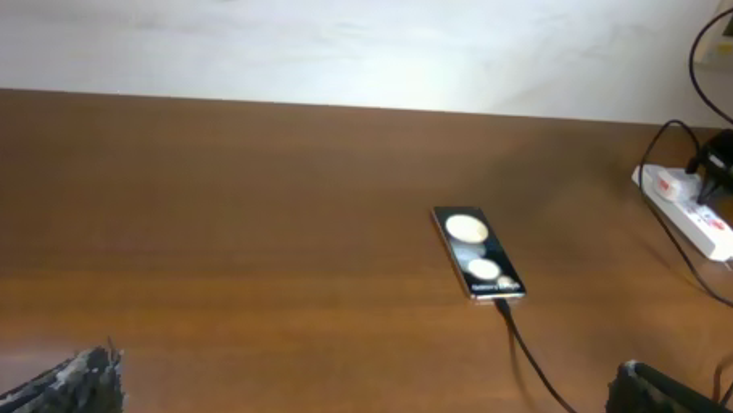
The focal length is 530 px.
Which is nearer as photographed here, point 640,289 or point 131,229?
point 131,229

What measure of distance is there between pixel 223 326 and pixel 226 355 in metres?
0.04

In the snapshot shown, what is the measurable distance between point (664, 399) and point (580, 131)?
0.99 meters

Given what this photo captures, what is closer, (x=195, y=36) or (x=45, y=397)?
(x=45, y=397)

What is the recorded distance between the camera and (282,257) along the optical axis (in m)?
0.60

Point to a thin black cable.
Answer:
[543, 379]

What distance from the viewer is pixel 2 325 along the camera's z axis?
48.0cm

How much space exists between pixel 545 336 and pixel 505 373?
7.7cm

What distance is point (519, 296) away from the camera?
23.71 inches

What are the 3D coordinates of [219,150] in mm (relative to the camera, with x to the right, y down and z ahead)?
(-212, -81, 760)

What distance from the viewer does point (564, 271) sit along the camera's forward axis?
2.133 ft

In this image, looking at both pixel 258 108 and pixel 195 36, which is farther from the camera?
pixel 258 108

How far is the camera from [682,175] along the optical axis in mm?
774

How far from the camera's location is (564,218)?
74.6 centimetres

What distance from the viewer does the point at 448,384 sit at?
0.50 meters

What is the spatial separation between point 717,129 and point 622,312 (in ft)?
2.39

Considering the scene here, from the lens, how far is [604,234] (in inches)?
28.60

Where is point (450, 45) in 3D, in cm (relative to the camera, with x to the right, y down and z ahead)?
(14.4, -27.5, 89.3)
